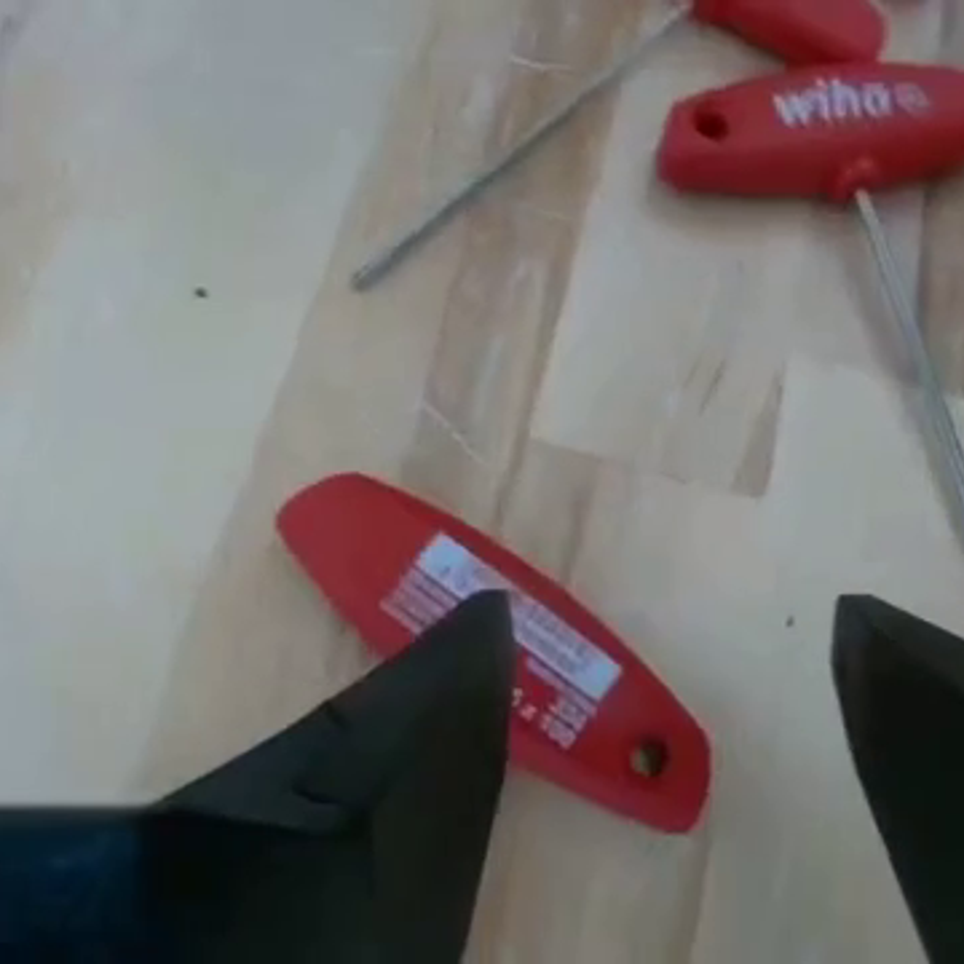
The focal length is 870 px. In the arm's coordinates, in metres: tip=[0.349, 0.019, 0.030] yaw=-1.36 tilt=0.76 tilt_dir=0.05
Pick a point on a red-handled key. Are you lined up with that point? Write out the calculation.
Red-handled key: pixel (593, 718)
Where the gripper would land, going straight down: (646, 670)
Offset right in the picture ≈ -0.008 m
Offset up in the picture ≈ -0.008 m
Picture right, in the arm's axes = (cos(yaw), sin(yaw)) = (cos(-1.36), sin(-1.36)) = (0.209, -0.978)
Picture up, in the arm's axes = (-sin(yaw), cos(yaw)) = (0.978, 0.209)
Move = offset right × picture right + offset up × picture up = -0.008 × (0.209, -0.978) + (-0.008) × (0.978, 0.209) = (-0.009, 0.006) m
New position = tip + move = (0.349, 0.019) + (-0.009, 0.006) = (0.340, 0.025) m
Length of the move = √((-0.009)² + 0.006²) = 0.011 m
Lined up (within 0.02 m)? 0.011 < 0.02, so yes
